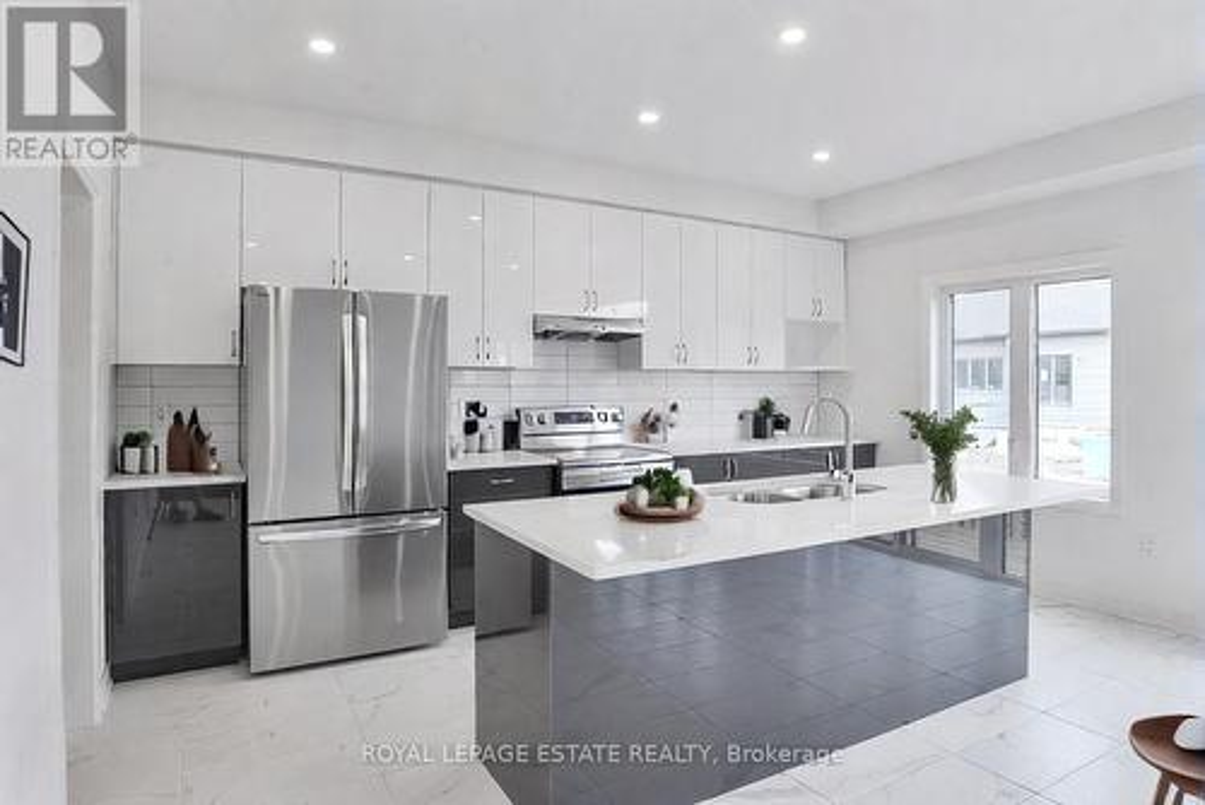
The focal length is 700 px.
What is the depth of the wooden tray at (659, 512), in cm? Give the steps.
Endpoints: (615, 511), (704, 507)
Real span: about 29.2 cm
Span in the image = sqrt((704 - 615)^2 + (511 - 507)^2) = 89 px
Depth = focal length * real span / span in the image = 700 * 29.2 / 89 = 229.7 cm
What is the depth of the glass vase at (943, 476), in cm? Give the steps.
Endpoints: (944, 456), (945, 503)
Real span: about 18.6 cm
Span in the image = sqrt((945 - 944)^2 + (503 - 456)^2) = 47 px
Depth = focal length * real span / span in the image = 700 * 18.6 / 47 = 277.0 cm
